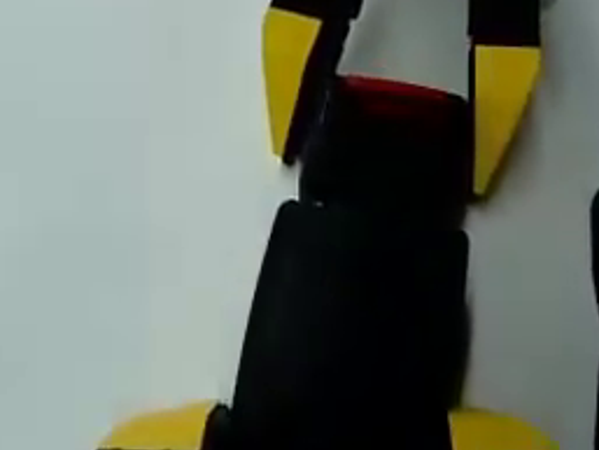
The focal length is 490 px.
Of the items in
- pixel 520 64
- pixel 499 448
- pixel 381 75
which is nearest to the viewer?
pixel 499 448

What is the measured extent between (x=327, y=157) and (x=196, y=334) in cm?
6.3

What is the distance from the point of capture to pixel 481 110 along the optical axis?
5.46 inches

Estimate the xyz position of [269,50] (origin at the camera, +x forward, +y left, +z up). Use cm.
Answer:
(15.3, 1.0, 5.7)

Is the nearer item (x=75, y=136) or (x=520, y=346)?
(x=520, y=346)

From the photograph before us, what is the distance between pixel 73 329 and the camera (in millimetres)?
139

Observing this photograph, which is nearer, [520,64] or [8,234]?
[520,64]

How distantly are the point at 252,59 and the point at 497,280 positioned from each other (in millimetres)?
123

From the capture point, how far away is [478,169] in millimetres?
145

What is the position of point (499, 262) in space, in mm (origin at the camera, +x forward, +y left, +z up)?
(145, -62, -13)

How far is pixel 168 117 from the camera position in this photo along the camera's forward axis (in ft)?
0.574

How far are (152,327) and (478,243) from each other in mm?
103

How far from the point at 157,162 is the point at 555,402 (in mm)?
150

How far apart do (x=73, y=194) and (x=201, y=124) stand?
0.053 m

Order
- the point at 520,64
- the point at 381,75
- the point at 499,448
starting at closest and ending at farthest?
the point at 499,448, the point at 520,64, the point at 381,75

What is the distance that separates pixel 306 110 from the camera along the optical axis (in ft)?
0.524

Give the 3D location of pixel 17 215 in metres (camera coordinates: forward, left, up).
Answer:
(0.157, 0.101, 0.001)

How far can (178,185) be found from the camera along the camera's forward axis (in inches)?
6.36

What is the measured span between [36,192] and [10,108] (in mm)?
50

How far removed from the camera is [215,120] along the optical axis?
0.571 feet

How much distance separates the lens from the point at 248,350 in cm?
10.6

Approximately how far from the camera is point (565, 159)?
0.530 feet

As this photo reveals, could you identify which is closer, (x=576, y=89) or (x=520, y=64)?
(x=520, y=64)
